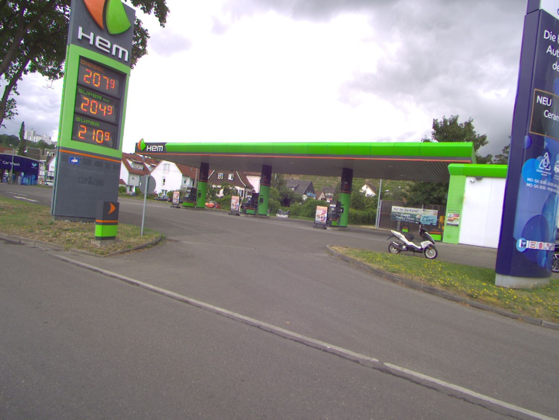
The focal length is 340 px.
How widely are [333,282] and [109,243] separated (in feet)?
19.4

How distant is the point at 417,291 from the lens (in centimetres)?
791

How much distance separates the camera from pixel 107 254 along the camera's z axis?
8.33m

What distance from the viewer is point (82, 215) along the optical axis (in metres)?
11.5

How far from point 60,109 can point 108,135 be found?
1.65 meters

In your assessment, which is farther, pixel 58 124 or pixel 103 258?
pixel 58 124

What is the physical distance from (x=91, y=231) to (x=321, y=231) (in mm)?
13917

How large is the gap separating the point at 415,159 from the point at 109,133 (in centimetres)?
1570

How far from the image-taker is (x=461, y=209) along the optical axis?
18.5 meters

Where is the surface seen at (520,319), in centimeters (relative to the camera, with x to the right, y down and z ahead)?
(457, 200, 652)

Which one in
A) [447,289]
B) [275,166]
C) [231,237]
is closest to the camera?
[447,289]

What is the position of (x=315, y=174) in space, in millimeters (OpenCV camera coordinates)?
(3398, -3198, 32950)

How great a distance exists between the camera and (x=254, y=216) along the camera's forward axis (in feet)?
93.6

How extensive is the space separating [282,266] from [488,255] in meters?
12.1

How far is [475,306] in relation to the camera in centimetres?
710

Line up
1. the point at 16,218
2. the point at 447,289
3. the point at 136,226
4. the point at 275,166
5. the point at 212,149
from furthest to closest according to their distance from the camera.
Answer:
the point at 275,166 > the point at 212,149 > the point at 136,226 > the point at 16,218 > the point at 447,289

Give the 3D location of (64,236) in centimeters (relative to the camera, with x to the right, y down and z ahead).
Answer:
(-582, 68, 928)

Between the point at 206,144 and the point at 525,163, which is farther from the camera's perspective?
the point at 206,144

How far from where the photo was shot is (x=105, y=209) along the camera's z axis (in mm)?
8993

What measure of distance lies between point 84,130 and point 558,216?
46.3ft

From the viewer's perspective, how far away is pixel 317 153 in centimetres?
2293

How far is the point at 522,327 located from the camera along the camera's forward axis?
20.0 ft

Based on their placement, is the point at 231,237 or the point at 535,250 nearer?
the point at 535,250
